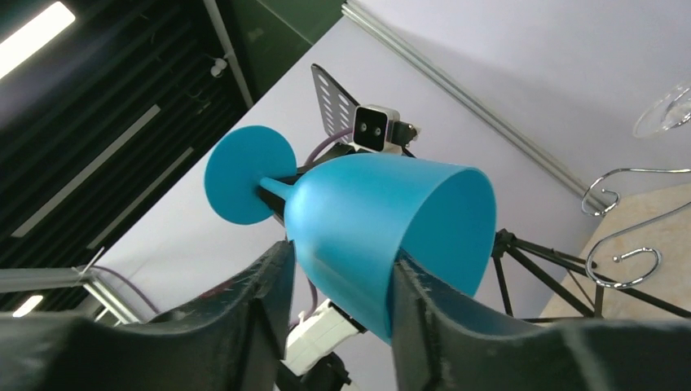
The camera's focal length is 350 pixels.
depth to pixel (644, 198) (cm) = 84.0
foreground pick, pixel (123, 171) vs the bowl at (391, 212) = bowl at (391, 212)
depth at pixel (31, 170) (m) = 1.850
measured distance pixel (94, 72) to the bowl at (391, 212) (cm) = 214.7
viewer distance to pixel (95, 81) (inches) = 68.5
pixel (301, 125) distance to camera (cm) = 95.5
